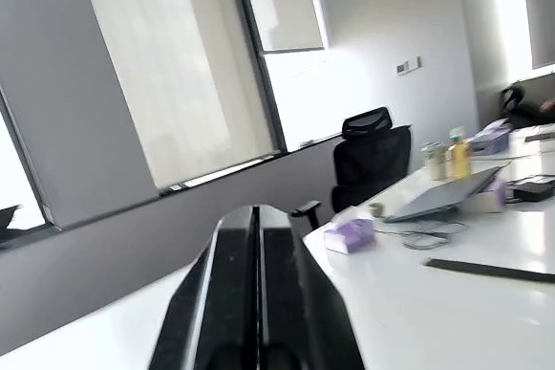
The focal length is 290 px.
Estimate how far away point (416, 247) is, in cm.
71.2
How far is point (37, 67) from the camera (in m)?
1.21
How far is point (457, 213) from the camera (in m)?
0.83
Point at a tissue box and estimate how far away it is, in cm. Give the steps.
Location: (350, 237)
Opposite edges: (326, 247), (372, 227)
Apparent size = sqrt((372 - 326)**2 + (247 - 227)**2) = 50 px
Physical size ~ 14.2 cm
Distance = focal length * physical size / apparent size = 290 * 14.2 / 50 = 82.4 cm
